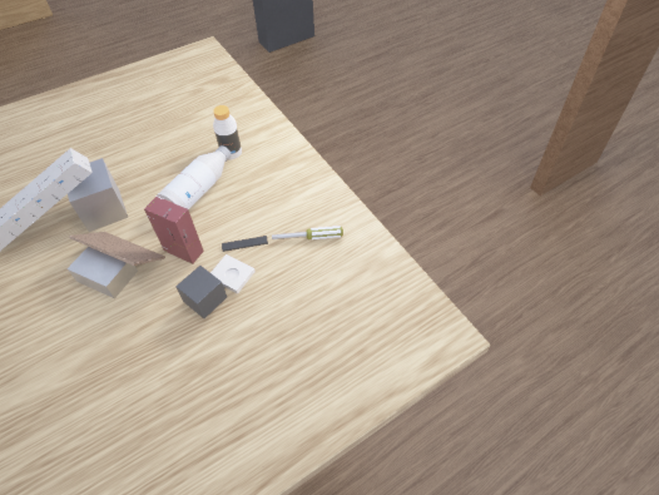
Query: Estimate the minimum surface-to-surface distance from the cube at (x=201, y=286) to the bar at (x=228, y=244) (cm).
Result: 6.3 cm
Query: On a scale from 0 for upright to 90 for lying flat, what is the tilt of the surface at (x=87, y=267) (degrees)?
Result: 90°
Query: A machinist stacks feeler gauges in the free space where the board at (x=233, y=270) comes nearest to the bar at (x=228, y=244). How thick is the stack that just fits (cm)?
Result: 1.5 cm
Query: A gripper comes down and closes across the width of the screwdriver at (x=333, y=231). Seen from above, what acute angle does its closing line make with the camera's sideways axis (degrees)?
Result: 87°
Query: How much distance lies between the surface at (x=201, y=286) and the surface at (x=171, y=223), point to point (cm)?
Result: 11.1 cm
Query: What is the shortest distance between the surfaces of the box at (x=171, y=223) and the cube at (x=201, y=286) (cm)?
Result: 4.5 cm
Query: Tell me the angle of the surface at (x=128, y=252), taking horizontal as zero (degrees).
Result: 44°
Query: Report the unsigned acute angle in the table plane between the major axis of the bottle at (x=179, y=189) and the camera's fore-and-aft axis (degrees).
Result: 33°
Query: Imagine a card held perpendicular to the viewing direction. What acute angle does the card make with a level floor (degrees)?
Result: 35°
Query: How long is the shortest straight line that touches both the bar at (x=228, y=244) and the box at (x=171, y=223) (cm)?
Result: 3.2 cm
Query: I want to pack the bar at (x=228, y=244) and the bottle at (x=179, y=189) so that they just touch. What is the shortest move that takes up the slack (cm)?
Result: 9.7 cm
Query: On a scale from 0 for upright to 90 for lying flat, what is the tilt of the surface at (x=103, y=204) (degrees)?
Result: 0°
